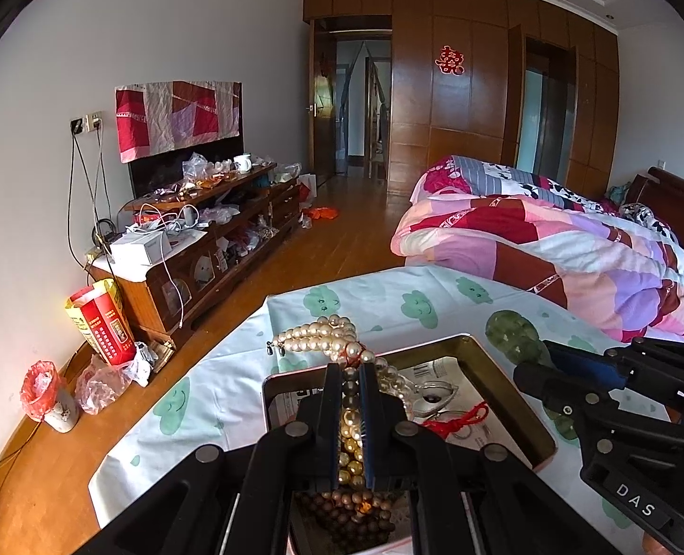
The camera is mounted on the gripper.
Operator: Find the difference in distance from the camera, point <337, 271> versus point <251, 365>. Report lengths in meters. Return JSON.
Robot: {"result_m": 1.36}
Operator: Less than 0.06 metres between the lens and point <369, 515>? Return JSON.
Robot: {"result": false}
Operator: camera to point <555, 106> distance pls
Report lengths in meters. Return JSON.
Robot: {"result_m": 2.23}
Operator: Distance from point <337, 271> to point <555, 106>? Report lengths in meters. Return JSON.
Robot: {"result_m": 3.23}
Operator: Depth of point <261, 65> from the viewer? Report lengths in meters. Return JSON.
Robot: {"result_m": 1.79}
Operator: How far from point <381, 243> is point <251, 365>? Report lengths in meters. Return JSON.
Robot: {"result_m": 1.78}
Operator: I'd like to know which is nearer the camera: point <437, 471> or point <381, 243>. Return JSON.
Robot: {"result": "point <437, 471>"}
